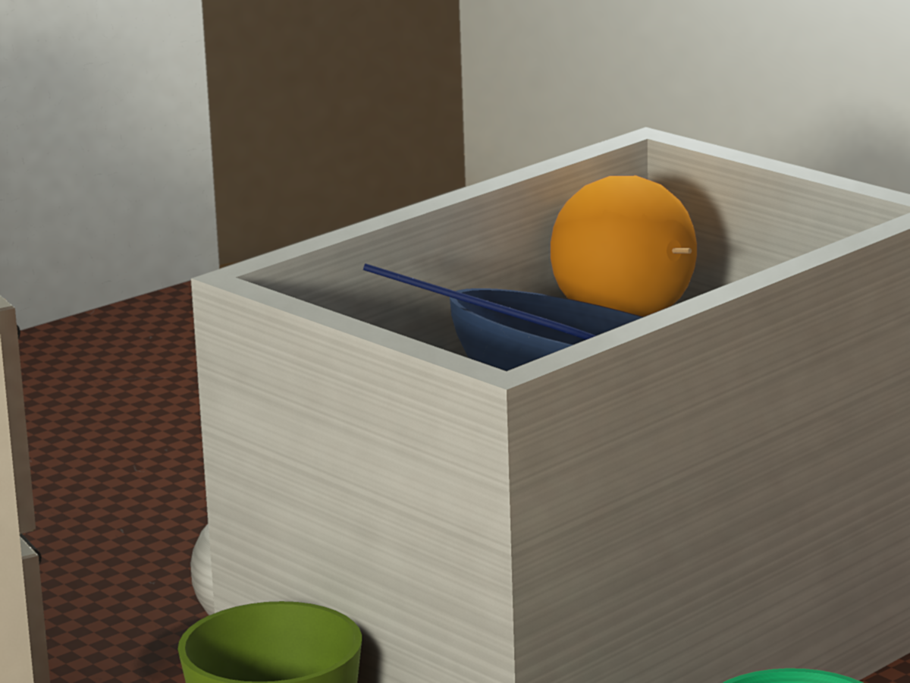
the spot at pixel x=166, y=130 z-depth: 1.91 m.
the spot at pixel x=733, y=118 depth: 1.88 m.
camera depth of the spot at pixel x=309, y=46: 3.92 m.
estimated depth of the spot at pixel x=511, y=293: 1.39 m.
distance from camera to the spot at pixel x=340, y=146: 3.98 m.
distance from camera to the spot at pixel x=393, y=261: 1.37 m.
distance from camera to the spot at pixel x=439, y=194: 4.07 m.
